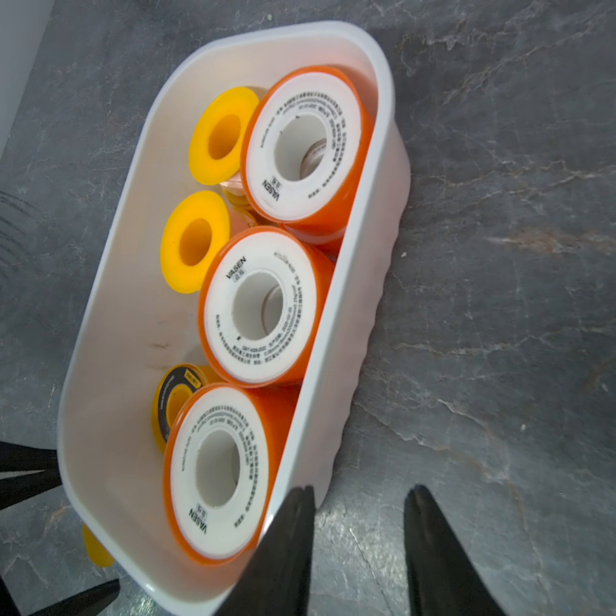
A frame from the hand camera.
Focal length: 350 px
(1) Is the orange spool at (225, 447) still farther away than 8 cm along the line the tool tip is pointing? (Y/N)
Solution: N
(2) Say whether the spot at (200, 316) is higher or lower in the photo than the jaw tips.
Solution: higher
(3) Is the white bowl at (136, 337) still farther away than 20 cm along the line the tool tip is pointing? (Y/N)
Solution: N
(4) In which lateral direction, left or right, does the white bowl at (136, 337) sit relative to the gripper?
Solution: left
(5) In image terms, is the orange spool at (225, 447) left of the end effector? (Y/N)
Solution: Y
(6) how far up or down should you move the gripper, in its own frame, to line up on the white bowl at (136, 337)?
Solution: 2.9 cm down
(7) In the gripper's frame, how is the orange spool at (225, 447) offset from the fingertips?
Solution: 6.5 cm to the left, 4.4 cm down and 5.8 cm forward
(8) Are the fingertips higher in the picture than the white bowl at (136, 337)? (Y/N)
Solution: N
